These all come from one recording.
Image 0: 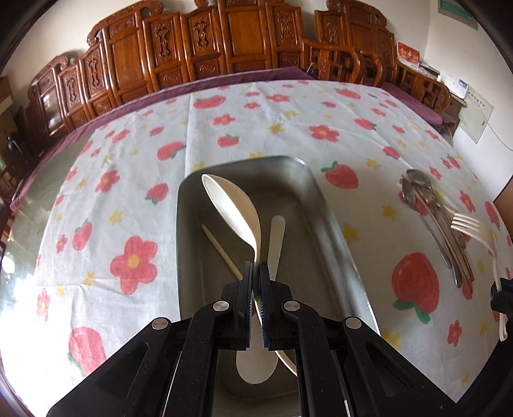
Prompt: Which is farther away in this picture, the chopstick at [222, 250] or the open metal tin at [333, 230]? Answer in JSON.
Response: {"answer": "chopstick"}

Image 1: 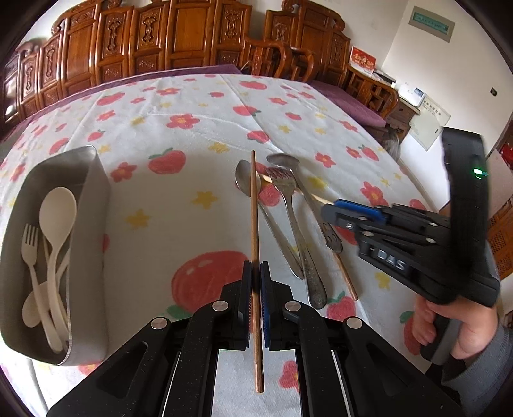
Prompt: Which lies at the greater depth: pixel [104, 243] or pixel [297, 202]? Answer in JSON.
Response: {"answer": "pixel [297, 202]"}

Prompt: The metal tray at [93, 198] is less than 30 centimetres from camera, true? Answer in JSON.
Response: {"answer": true}

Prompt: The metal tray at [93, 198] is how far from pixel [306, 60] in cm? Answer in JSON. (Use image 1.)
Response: {"answer_cm": 90.1}

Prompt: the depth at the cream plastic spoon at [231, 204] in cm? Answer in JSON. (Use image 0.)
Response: {"answer_cm": 13.3}

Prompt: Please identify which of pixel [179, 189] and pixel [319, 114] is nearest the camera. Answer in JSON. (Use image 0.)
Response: {"answer": "pixel [179, 189]"}

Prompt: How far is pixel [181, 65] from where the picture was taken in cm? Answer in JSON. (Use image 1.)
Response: {"answer_cm": 81.4}

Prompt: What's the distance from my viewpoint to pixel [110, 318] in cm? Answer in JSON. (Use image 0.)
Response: {"answer_cm": 14.7}

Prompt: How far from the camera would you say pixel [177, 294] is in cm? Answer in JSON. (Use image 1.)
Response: {"answer_cm": 14.2}

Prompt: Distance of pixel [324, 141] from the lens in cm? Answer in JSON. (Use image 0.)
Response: {"answer_cm": 29.0}

